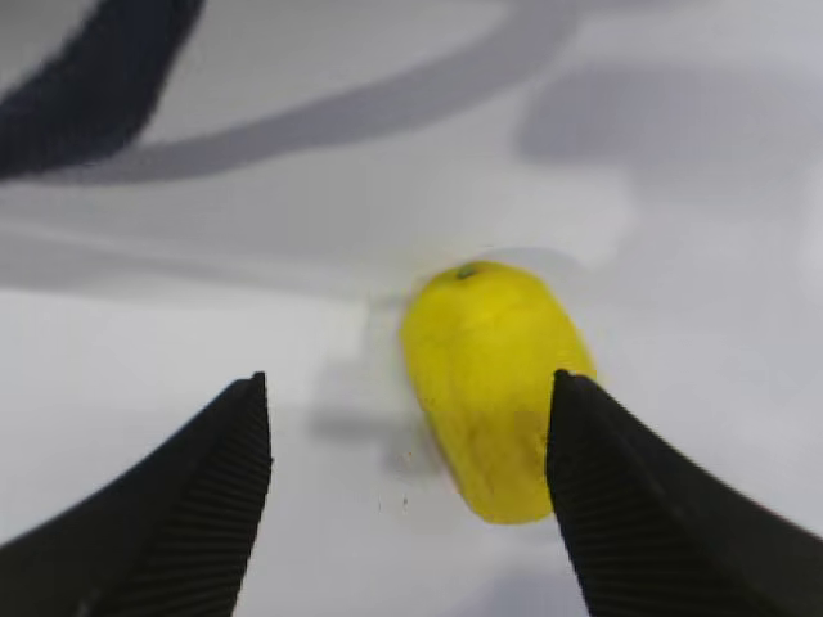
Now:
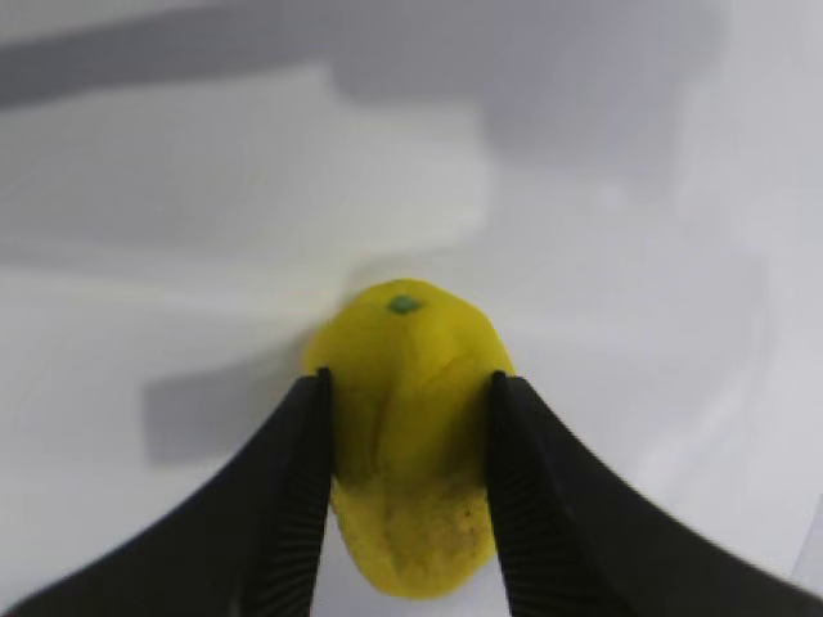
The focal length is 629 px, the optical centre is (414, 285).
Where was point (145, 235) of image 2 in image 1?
[289, 250]
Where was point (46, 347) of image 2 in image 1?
[224, 332]
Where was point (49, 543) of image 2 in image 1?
hidden
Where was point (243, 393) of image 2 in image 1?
[362, 374]
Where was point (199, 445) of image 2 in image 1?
[330, 415]
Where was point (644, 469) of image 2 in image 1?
[747, 475]
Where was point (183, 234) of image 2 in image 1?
[314, 248]
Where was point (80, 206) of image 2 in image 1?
[246, 229]
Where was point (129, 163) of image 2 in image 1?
[278, 199]
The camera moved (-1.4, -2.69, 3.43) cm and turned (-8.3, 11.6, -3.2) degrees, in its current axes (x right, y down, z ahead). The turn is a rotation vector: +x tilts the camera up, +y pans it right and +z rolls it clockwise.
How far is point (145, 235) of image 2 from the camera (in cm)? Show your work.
In image 1: (289, 250)
Lens distortion: small
Without the rotation = (289, 250) rotated by (8.3, -11.6, 3.2) degrees = (150, 140)
Disparity in y = 140 - 235 = -95 px
Pixels from centre = 140 - 285 = -145 px
Depth = (focal length × move down - pixels from centre × move ahead) / disparity = (629 × (-2.69) - (-145) × 3.43) / (-95) = (-1692.01 - (-497.35)) / (-95) = -1194.66 / (-95) = 12.6 cm
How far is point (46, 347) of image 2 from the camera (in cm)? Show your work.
In image 1: (224, 332)
Lens distortion: small
Without the rotation = (224, 332) rotated by (8.3, -11.6, 3.2) degrees = (73, 225)
Disparity in y = 225 - 347 = -122 px
Pixels from centre = 225 - 285 = -60 px
Depth = (focal length × move down - pixels from centre × move ahead) / disparity = (629 × (-2.69) - (-60) × 3.43) / (-122) = (-1692.01 - (-205.8)) / (-122) = -1486.21 / (-122) = 12.2 cm
